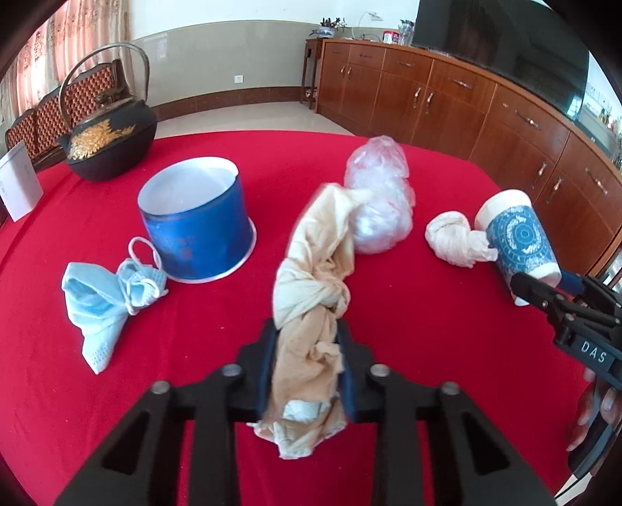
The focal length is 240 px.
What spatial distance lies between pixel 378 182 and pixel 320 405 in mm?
140

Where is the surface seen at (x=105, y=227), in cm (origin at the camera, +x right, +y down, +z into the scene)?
(-19.6, -3.8, 17.1)

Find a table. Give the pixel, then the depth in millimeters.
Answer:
(447, 350), 124 millimeters

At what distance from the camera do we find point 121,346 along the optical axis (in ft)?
0.355

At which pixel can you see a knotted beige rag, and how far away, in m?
(315, 249), 0.123 m

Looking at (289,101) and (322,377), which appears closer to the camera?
(322,377)

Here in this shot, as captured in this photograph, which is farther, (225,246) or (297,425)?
(225,246)

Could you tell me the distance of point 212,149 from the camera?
0.274m

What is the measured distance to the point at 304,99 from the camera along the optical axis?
6.694 feet

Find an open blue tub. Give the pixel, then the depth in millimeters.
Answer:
[196,226], 121 millimeters

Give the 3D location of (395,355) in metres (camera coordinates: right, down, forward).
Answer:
(0.052, 0.051, 0.122)

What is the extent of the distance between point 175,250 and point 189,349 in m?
0.058

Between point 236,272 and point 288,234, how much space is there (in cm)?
5.0

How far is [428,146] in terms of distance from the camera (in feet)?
3.363

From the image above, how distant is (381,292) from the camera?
5.88 inches

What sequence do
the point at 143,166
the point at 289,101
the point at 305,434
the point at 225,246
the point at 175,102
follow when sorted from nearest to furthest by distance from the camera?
the point at 305,434, the point at 225,246, the point at 143,166, the point at 175,102, the point at 289,101

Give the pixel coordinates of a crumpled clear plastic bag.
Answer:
[379,202]

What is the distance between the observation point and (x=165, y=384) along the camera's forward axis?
0.064 metres

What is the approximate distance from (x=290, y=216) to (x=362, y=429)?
160 millimetres

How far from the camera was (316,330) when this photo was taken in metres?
0.099

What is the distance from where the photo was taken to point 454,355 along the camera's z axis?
0.122 meters
